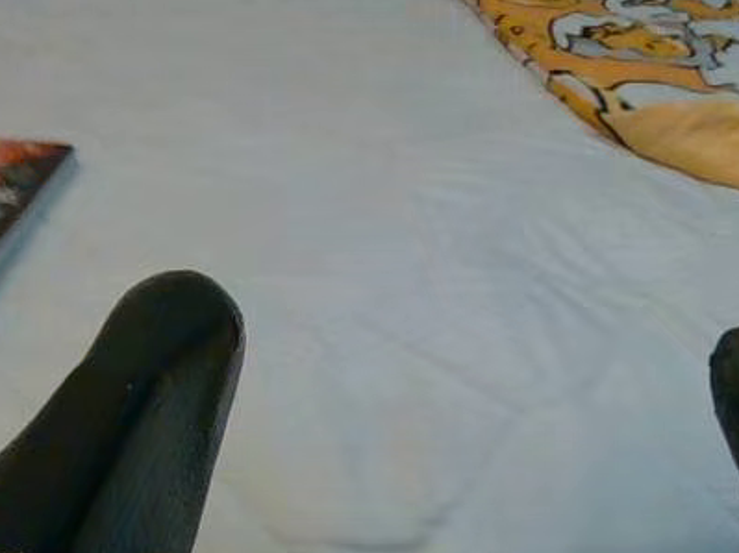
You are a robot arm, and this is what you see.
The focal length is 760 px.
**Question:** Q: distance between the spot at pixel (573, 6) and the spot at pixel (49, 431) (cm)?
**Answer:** 93 centimetres

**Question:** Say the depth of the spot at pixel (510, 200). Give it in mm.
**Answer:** 475 millimetres

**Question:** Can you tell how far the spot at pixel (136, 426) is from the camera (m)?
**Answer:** 0.07 metres

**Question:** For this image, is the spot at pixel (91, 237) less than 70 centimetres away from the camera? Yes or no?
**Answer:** Yes

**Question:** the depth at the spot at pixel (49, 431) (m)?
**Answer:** 0.07 metres

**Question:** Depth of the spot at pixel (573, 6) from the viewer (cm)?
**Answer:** 89 centimetres

